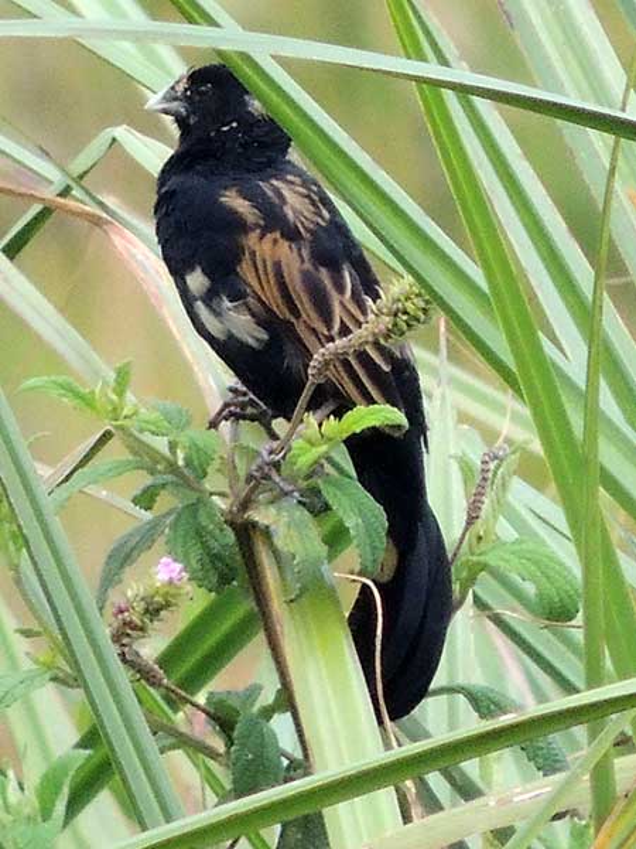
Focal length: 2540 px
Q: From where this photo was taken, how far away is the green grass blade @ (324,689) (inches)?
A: 23.0 inches
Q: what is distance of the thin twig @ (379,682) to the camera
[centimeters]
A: 60.6 centimeters
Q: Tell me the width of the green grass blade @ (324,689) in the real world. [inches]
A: 0.6 inches
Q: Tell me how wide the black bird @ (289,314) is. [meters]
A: 0.053 meters
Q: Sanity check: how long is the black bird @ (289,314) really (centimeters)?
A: 20.6 centimeters
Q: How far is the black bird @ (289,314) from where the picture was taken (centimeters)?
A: 80.7 centimeters
